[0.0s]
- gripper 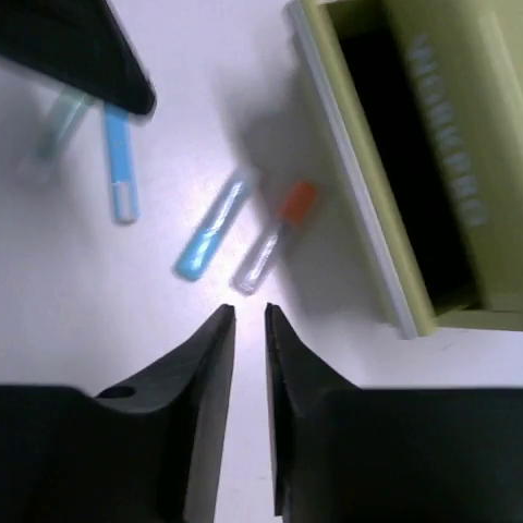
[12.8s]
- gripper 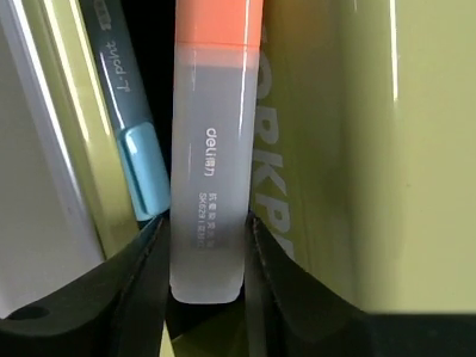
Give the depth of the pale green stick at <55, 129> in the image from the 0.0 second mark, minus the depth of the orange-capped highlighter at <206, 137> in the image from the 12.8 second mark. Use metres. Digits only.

0.231

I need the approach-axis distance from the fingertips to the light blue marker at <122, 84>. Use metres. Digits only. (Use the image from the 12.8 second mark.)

0.065

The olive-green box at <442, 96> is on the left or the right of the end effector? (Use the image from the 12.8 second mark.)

right

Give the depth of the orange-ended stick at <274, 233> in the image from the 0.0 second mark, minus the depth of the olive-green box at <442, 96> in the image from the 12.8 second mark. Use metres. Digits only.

0.268

